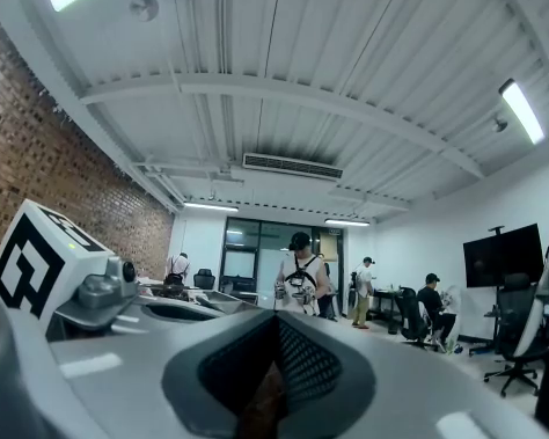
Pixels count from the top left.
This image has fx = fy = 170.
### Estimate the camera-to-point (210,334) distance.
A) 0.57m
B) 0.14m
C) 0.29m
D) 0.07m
D

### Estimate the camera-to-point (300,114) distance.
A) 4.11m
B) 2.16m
B

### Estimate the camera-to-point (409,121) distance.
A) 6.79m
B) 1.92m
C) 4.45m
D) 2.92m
B

